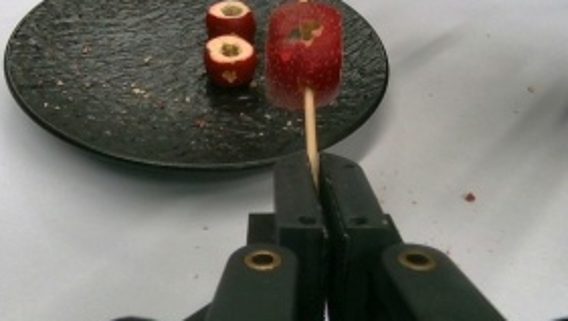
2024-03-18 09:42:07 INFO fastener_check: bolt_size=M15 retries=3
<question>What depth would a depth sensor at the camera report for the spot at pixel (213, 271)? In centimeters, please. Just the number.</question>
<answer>17.3</answer>
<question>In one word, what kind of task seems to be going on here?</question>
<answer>Cooking</answer>
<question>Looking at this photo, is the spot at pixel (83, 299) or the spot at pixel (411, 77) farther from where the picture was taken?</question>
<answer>spot at pixel (411, 77)</answer>
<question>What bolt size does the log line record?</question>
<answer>The log line records a bolt size of M15.</answer>
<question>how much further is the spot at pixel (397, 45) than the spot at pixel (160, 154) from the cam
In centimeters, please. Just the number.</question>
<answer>13.1</answer>
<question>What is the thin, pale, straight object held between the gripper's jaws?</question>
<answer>It is a wooden skewer.</answer>
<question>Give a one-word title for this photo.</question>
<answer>Skewering</answer>
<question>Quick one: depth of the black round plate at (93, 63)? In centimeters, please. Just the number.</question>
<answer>23.8</answer>
